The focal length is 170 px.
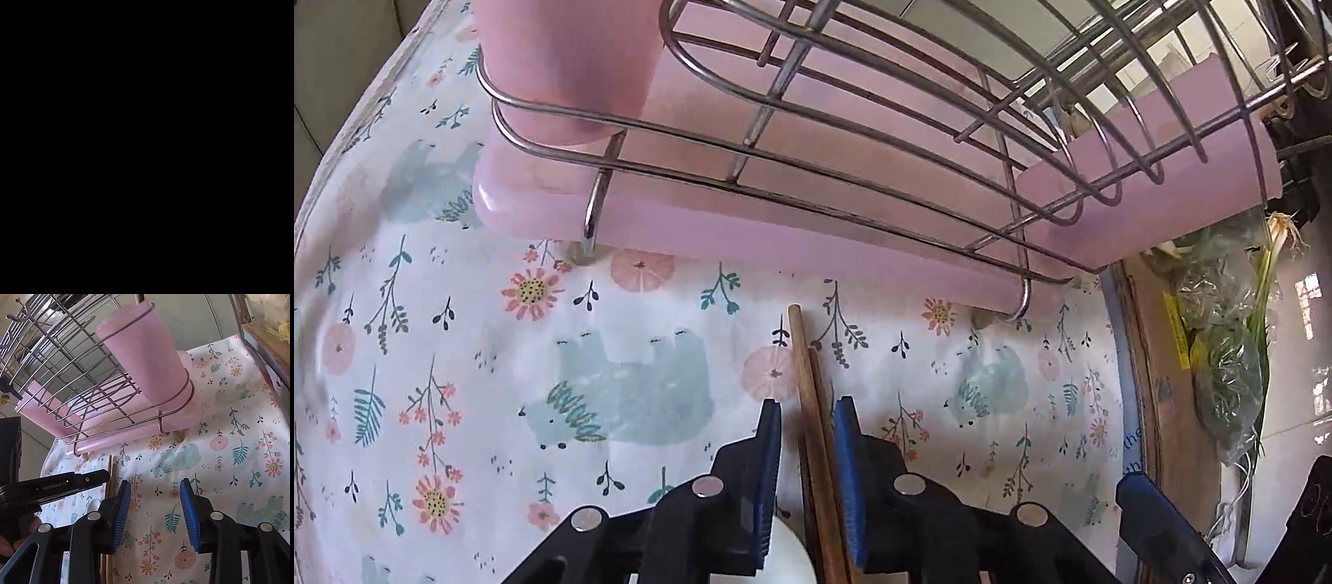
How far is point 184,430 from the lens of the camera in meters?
0.23

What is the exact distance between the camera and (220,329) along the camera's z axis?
65.9 cm

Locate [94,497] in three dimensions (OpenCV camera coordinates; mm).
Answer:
(-81, 93, 252)

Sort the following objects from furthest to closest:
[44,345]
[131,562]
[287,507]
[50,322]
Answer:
[50,322] > [44,345] > [131,562] > [287,507]

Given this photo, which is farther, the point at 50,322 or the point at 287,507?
the point at 50,322

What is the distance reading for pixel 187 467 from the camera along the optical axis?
0.649 ft

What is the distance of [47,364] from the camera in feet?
2.88

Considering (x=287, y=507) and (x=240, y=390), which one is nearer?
(x=287, y=507)

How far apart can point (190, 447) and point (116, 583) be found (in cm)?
20.1

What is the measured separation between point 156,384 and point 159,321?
0.222 feet

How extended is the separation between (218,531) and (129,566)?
0.16 metres

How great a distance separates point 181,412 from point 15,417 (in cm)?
19.9

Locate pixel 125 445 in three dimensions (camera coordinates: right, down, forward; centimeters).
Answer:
(-3.2, 1.0, 27.4)

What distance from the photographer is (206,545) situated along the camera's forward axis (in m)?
0.06

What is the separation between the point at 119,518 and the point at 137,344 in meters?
0.13

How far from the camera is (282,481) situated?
0.403 feet

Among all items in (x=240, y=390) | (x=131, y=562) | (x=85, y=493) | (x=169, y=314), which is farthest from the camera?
(x=169, y=314)

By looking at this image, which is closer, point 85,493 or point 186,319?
point 85,493

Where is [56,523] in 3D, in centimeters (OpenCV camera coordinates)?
(-17.4, 16.1, 26.8)

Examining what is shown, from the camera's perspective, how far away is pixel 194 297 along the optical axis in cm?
54.9

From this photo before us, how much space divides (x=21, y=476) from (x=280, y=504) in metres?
1.08

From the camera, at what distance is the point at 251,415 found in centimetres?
18.2

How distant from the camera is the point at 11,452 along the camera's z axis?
0.14 metres
